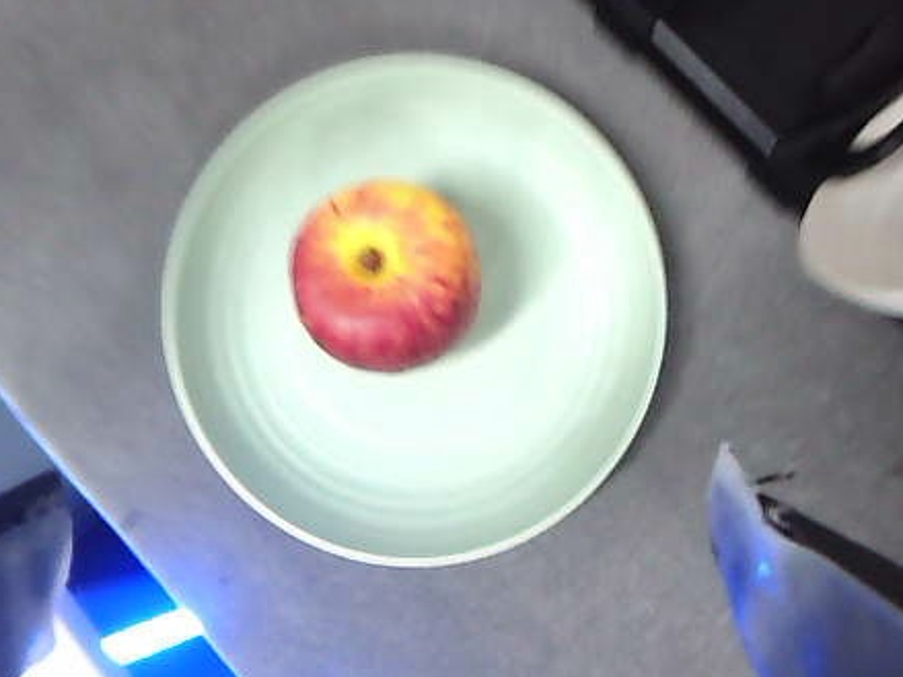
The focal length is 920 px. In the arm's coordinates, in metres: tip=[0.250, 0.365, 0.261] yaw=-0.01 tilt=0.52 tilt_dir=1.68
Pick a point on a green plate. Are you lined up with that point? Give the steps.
Green plate: at (445, 461)
Where the gripper would land: (431, 469)
Gap right in the image ≈ 0.006 m
Gap up in the image ≈ 0.003 m
Image right, in the arm's axes = (cos(yaw), sin(yaw)) = (cos(-0.01), sin(-0.01)) = (1.000, -0.010)
Image up, in the arm's axes = (-sin(yaw), cos(yaw)) = (0.010, 1.000)
Move = gap right × image right + gap up × image up = 0.006 × (1.000, -0.010) + 0.003 × (0.010, 1.000) = (0.006, 0.003) m
Goal = tip + move = (0.250, 0.365) + (0.006, 0.003) = (0.256, 0.368) m
Distance to move = √(0.006² + 0.003²) = 0.007 m
Lined up (within 0.02 m)? 0.007 < 0.02, so yes
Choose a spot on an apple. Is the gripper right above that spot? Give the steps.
Apple: at (385, 260)
Where the gripper would land: (431, 469)
Gap right in the image ≈ -0.015 m
Gap up in the image ≈ 0.073 m
Image right, in the arm's axes = (cos(yaw), sin(yaw)) = (cos(-0.01), sin(-0.01)) = (1.000, -0.010)
Image up, in the arm's axes = (-sin(yaw), cos(yaw)) = (0.010, 1.000)
Move = gap right × image right + gap up × image up = -0.015 × (1.000, -0.010) + 0.073 × (0.010, 1.000) = (-0.014, 0.073) m
Goal = tip + move = (0.250, 0.365) + (-0.014, 0.073) = (0.236, 0.438) m
Distance to move = √((-0.014)² + 0.073²) = 0.074 m
Lined up (within 0.02 m)? 0.074 ≥ 0.02, so no
